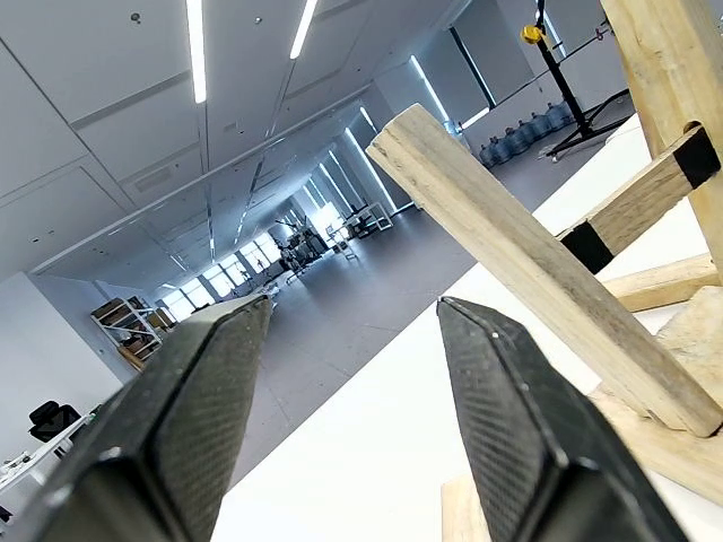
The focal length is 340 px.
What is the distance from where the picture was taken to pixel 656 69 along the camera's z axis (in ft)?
0.576

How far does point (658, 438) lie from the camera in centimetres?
17.1

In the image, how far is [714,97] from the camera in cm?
16.0

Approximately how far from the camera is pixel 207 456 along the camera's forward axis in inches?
2.73

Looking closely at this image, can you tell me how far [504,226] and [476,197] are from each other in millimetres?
18

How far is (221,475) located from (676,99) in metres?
0.258

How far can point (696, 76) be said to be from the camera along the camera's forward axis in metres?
0.162

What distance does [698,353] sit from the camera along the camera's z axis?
0.624 ft

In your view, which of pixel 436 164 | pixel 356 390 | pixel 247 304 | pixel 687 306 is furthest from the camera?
pixel 356 390

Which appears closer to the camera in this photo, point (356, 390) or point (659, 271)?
point (659, 271)

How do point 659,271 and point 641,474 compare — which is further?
point 659,271

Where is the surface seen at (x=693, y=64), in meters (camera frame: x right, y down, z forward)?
(0.161, -0.108, 0.161)

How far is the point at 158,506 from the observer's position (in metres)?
0.061

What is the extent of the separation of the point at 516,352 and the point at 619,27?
0.731ft

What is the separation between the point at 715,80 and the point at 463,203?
0.139 meters

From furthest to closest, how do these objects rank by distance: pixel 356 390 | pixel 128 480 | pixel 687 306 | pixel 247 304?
pixel 356 390, pixel 687 306, pixel 247 304, pixel 128 480

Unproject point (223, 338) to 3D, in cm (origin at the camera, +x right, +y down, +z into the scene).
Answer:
(-2.9, 1.0, 7.2)

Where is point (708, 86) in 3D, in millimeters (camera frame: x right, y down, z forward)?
(167, -97, 160)

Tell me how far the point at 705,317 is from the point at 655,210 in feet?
0.308

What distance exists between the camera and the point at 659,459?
0.167 metres

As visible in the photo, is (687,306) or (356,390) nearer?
(687,306)

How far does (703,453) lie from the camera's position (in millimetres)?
151

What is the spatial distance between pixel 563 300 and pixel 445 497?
14.0 cm
